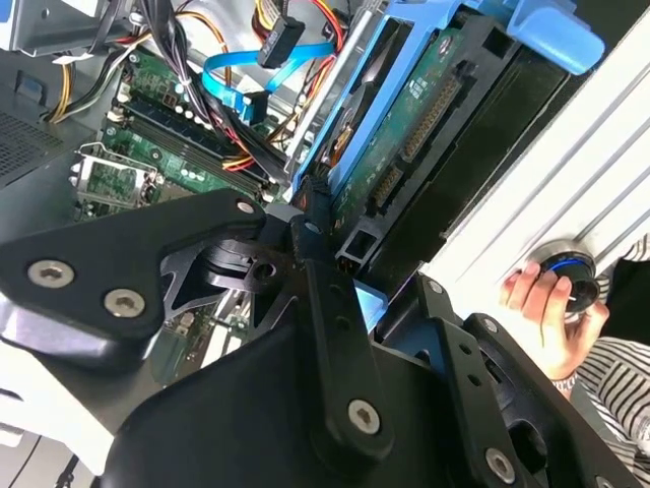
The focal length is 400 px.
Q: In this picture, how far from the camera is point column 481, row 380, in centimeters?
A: 8
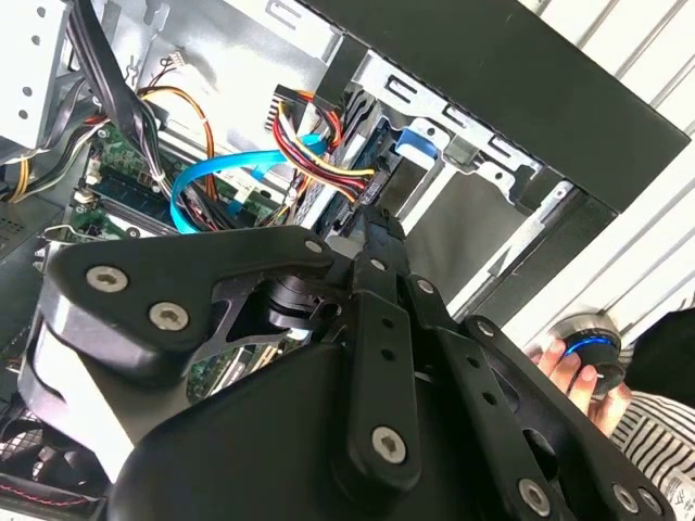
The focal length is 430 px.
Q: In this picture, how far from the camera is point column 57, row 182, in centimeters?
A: 35
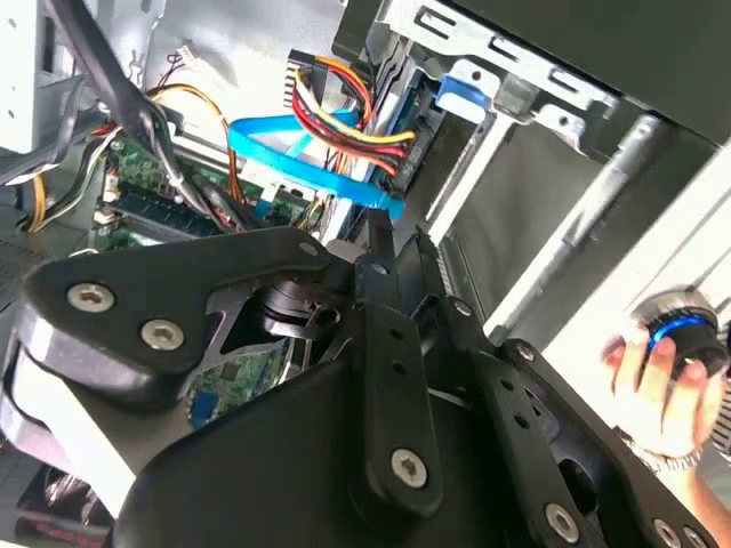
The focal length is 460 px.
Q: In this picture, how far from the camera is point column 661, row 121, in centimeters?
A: 15
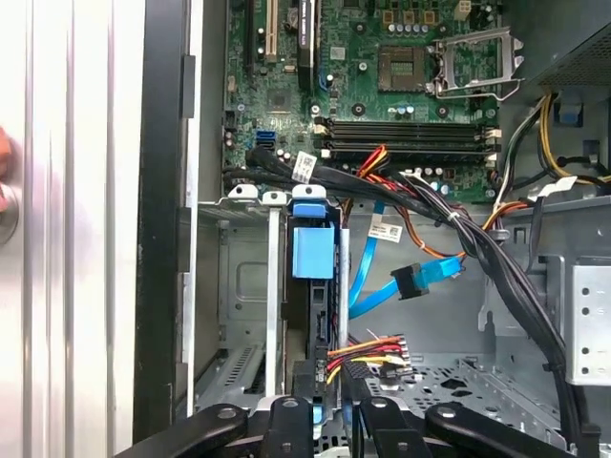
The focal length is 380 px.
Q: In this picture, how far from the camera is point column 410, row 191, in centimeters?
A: 28
